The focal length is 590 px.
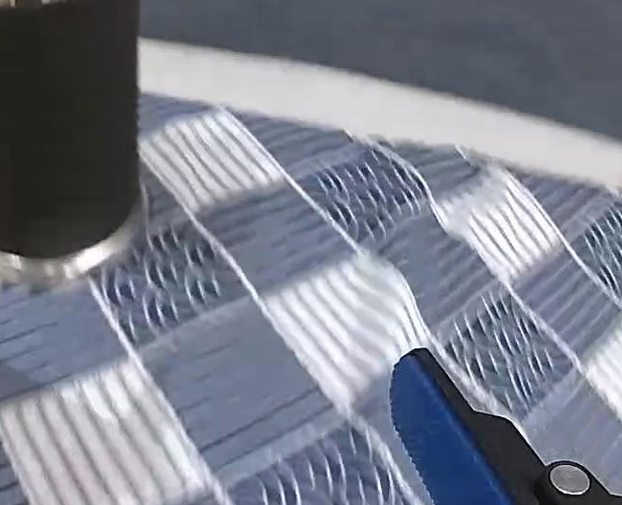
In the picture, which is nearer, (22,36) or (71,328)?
(22,36)

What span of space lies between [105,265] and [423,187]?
217 millimetres

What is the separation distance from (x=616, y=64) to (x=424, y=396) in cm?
43.1

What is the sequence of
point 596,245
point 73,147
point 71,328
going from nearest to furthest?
1. point 73,147
2. point 71,328
3. point 596,245

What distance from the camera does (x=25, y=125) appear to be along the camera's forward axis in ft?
0.732

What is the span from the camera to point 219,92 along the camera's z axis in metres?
0.474

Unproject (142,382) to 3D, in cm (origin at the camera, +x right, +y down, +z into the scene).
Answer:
(-7.8, 6.3, 26.9)

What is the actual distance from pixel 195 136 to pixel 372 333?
0.182 metres

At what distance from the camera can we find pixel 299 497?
0.819 feet

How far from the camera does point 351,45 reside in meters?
0.444

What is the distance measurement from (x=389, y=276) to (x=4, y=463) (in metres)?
0.229

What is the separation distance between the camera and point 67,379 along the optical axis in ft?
0.853

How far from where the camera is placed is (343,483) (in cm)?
25.8

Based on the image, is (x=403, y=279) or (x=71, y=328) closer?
(x=71, y=328)

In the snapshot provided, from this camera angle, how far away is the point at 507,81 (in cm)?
45.2

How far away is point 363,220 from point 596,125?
0.858 feet

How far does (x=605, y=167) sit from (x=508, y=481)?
49.4 cm

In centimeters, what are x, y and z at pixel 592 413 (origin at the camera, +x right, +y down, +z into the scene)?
(17.0, 9.5, 30.9)

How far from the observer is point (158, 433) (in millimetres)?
254

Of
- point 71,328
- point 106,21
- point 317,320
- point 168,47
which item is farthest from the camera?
point 168,47

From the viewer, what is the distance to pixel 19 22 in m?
0.188

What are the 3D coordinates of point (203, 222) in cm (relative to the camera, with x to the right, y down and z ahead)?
(-6.3, -1.7, 34.3)

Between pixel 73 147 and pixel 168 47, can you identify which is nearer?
pixel 73 147
